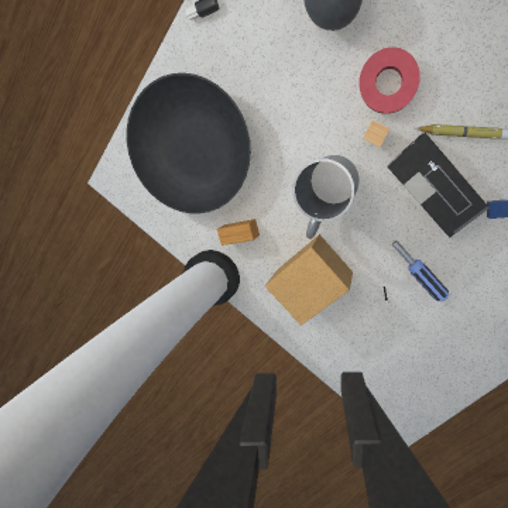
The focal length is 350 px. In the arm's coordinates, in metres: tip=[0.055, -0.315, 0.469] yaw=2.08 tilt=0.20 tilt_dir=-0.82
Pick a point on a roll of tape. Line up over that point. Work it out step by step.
Roll of tape: at (397, 64)
Spot straight below the gripper: (360, 196)
Error right in the image ~ 0.038 m
Error up in the image ~ 0.161 m
Image right, in the arm's axes = (cos(yaw), sin(yaw)) = (cos(2.08), sin(2.08)) = (-0.487, 0.873)
Image up, in the arm's axes = (-sin(yaw), cos(yaw)) = (-0.873, -0.487)
Move = error right * image right + error up * image up = 0.038 * (-0.487, 0.873) + 0.161 * (-0.873, -0.487) = (-0.159, -0.045) m
Target = tip + move = (0.055, -0.315) + (-0.159, -0.045) = (-0.104, -0.360) m
Length of the move = sqrt((-0.159)**2 + (-0.045)**2) = 0.165 m
Lined up before moving (within 0.02 m)? 0.165 >= 0.02, so no
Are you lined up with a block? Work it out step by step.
Block: at (239, 232)
Spot straight below the gripper: (360, 196)
Error right in the image ~ -0.172 m
Error up in the image ~ -0.048 m
Image right, in the arm's axes = (cos(yaw), sin(yaw)) = (cos(2.08), sin(2.08)) = (-0.487, 0.873)
Image up, in the arm's axes = (-sin(yaw), cos(yaw)) = (-0.873, -0.487)
Move = error right * image right + error up * image up = -0.172 * (-0.487, 0.873) + (-0.048) * (-0.873, -0.487) = (0.126, -0.127) m
Target = tip + move = (0.055, -0.315) + (0.126, -0.127) = (0.181, -0.442) m
Length of the move = sqrt(0.126**2 + (-0.127)**2) = 0.179 m
Lined up (within 0.02 m)? 0.179 >= 0.02, so no
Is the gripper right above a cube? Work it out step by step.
Cube: at (376, 133)
Spot straight below the gripper: (360, 196)
Error right in the image ~ 0.017 m
Error up in the image ~ 0.083 m
Image right, in the arm's axes = (cos(yaw), sin(yaw)) = (cos(2.08), sin(2.08)) = (-0.487, 0.873)
Image up, in the arm's axes = (-sin(yaw), cos(yaw)) = (-0.873, -0.487)
Move = error right * image right + error up * image up = 0.017 * (-0.487, 0.873) + 0.083 * (-0.873, -0.487) = (-0.081, -0.026) m
Target = tip + move = (0.055, -0.315) + (-0.081, -0.026) = (-0.026, -0.341) m
Length of the move = sqrt((-0.081)**2 + (-0.026)**2) = 0.085 m
Lined up (within 0.02 m)? 0.085 >= 0.02, so no
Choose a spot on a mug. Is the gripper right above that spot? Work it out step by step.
Mug: at (325, 189)
Spot straight below the gripper: (360, 196)
Error right in the image ~ -0.049 m
Error up in the image ~ 0.010 m
Image right, in the arm's axes = (cos(yaw), sin(yaw)) = (cos(2.08), sin(2.08)) = (-0.487, 0.873)
Image up, in the arm's axes = (-sin(yaw), cos(yaw)) = (-0.873, -0.487)
Move = error right * image right + error up * image up = -0.049 * (-0.487, 0.873) + 0.010 * (-0.873, -0.487) = (0.015, -0.048) m
Target = tip + move = (0.055, -0.315) + (0.015, -0.048) = (0.070, -0.363) m
Length of the move = sqrt(0.015**2 + (-0.048)**2) = 0.050 m
Lined up (within 0.02 m)? 0.050 >= 0.02, so no
